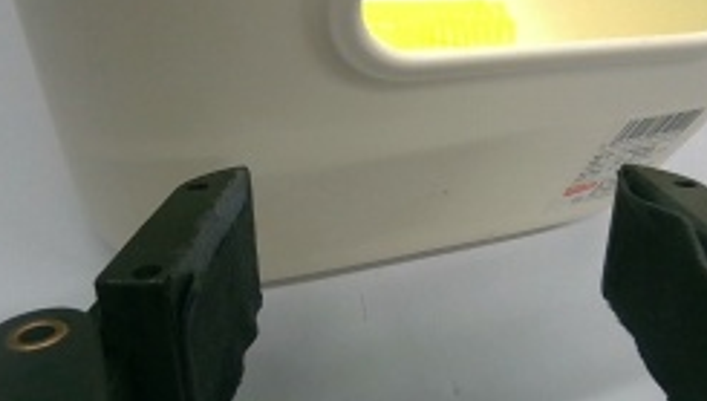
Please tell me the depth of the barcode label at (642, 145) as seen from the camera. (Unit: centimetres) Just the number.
15.1
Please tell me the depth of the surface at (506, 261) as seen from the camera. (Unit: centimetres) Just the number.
18.7
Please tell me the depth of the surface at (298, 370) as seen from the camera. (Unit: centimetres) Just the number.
15.5
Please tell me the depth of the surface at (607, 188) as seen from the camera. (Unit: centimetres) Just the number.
17.1
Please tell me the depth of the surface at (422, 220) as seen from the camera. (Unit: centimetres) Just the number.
15.3
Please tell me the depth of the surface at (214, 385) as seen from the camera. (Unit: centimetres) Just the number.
8.3
